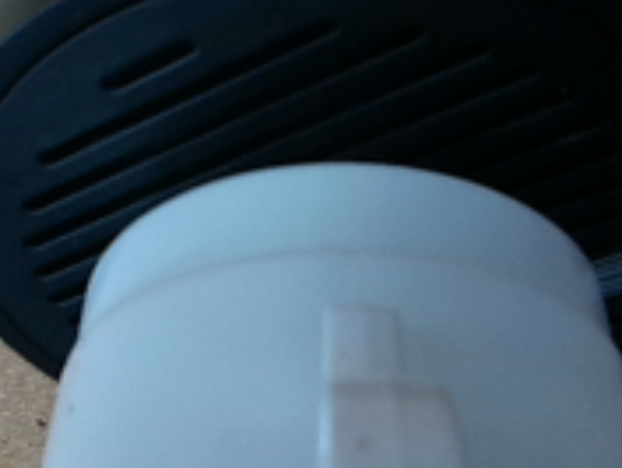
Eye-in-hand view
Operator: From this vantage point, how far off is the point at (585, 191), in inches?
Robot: Approx. 6.0 in.
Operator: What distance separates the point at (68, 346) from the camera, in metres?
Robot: Approx. 0.182 m.
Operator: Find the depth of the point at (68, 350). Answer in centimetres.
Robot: Approx. 18.2 cm.
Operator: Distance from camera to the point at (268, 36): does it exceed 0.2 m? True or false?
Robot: False.
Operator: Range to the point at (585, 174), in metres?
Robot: Approx. 0.150 m.
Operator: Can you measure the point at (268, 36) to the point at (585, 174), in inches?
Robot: Approx. 2.0 in.
